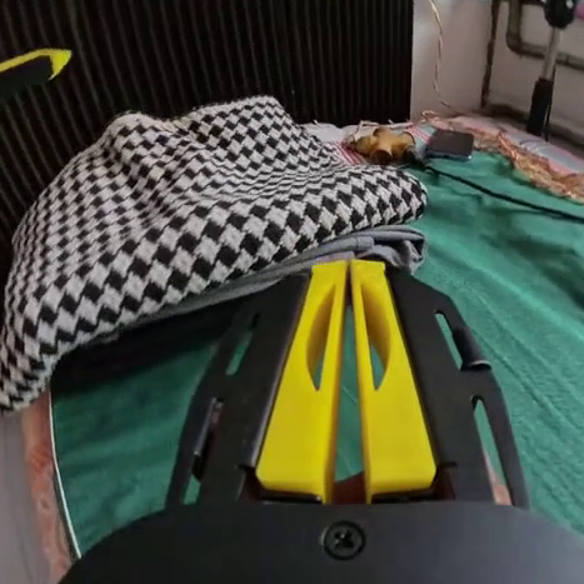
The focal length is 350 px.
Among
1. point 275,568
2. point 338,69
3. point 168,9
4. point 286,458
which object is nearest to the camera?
point 275,568

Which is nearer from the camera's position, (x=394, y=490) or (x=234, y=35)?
(x=394, y=490)

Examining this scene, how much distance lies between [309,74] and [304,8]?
0.156 m

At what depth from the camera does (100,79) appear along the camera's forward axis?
0.550m

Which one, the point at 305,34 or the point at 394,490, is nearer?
the point at 394,490

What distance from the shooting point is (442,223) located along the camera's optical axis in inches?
22.83

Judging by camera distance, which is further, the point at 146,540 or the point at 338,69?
the point at 338,69

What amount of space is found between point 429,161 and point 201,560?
0.763 metres

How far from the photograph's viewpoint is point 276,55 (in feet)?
2.181

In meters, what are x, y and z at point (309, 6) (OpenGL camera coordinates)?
(0.011, 0.607, -0.609)

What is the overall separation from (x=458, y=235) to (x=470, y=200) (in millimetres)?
90

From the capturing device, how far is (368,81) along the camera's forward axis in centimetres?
79.8

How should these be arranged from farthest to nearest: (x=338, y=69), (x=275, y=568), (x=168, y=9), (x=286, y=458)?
(x=338, y=69) → (x=168, y=9) → (x=286, y=458) → (x=275, y=568)

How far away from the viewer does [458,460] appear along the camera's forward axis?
5.8cm

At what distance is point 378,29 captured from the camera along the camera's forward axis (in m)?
0.702

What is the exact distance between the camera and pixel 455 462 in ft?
0.191

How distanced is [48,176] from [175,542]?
79.0 cm

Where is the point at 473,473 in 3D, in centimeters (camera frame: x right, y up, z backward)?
(3.2, -3.5, -5.5)

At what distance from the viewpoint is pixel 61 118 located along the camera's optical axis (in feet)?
1.839

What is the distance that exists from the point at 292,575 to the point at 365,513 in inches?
0.59

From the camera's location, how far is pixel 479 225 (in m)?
0.556

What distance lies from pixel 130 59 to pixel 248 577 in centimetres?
75.6

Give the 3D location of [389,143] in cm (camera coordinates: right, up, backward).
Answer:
(20.2, 32.1, -69.5)
